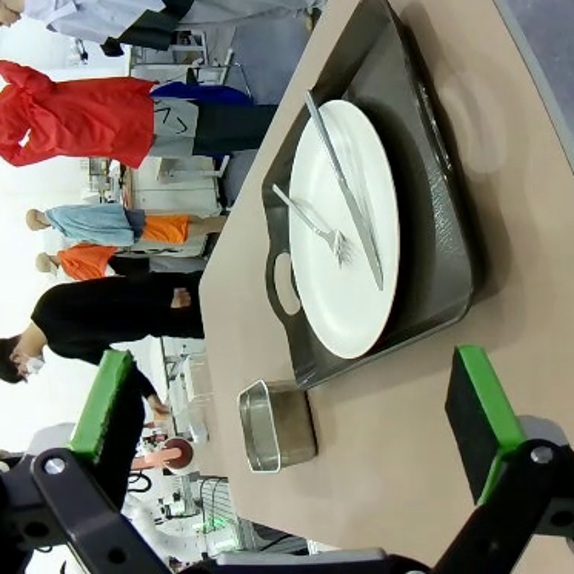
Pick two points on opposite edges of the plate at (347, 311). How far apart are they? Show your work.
Physical size ~ 25.2 cm
Opposite edges: (344, 102), (344, 357)
Apparent size = 357 - 102 = 255 px
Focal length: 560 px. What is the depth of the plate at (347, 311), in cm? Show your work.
Distance from the camera = focal length * physical size / apparent size = 560 * 25.2 / 255 = 55.3 cm
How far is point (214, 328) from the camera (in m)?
1.253
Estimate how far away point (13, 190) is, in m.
4.369
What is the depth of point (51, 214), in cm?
392.4
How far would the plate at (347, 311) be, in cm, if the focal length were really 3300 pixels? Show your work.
Distance from the camera = focal length * physical size / apparent size = 3300 * 25.2 / 255 = 326.1 cm
